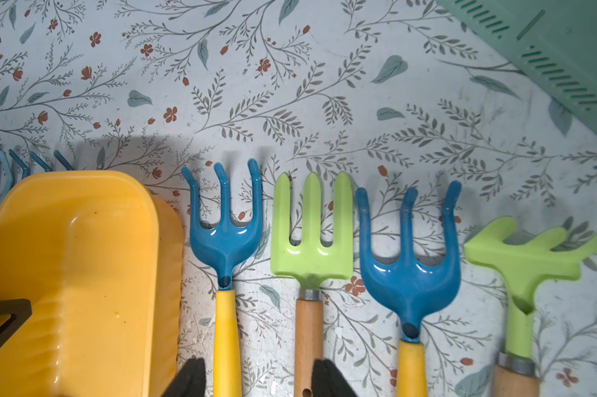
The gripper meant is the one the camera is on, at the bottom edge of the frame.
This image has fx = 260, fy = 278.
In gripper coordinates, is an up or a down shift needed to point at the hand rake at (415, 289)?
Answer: down
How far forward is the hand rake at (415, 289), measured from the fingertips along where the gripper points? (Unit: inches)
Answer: 4
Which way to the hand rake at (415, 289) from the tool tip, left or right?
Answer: right
